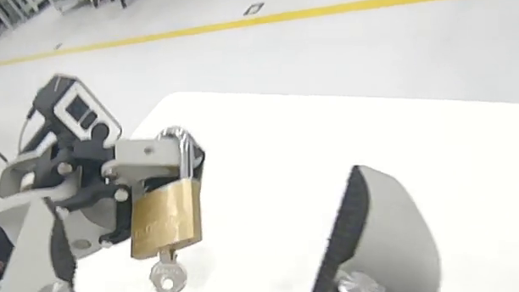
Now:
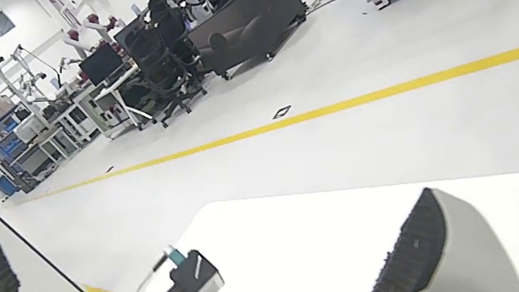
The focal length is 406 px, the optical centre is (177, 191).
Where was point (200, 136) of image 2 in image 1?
[162, 22]
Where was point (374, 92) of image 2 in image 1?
[354, 1]
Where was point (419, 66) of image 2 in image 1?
out of view
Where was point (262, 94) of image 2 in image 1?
out of view
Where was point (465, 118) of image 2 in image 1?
[441, 45]
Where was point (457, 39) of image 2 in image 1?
out of view
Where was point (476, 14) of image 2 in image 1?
out of view
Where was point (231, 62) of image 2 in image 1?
out of view
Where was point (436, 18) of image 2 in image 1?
out of view
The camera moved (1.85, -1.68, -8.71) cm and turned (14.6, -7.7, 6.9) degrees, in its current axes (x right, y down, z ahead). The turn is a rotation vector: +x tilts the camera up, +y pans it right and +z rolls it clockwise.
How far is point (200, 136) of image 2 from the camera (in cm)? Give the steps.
Match in image 1: (162, 22)
Lens distortion: small
With the camera's turn undone = (162, 22) rotated by (-14.6, 7.7, -6.9) degrees = (203, 133)
Parallax in x = 203 - 200 = 3 px, too small to triangulate
Depth ~ 373.2 cm
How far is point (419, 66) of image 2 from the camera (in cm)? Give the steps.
Match in image 1: out of view, so can't triangulate
Depth ~ 207.3 cm
